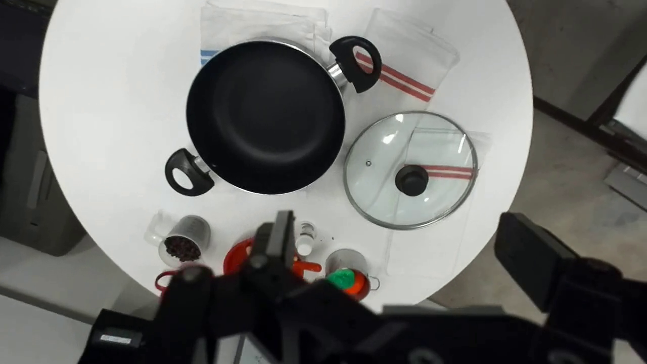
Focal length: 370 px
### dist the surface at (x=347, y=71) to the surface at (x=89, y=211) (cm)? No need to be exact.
62 cm

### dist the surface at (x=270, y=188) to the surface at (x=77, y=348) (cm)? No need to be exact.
92 cm

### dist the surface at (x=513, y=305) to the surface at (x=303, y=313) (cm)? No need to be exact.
224 cm

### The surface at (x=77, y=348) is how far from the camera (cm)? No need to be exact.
111 cm

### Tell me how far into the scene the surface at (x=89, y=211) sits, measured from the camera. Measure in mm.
780 mm

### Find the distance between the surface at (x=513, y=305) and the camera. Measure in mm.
1982 mm

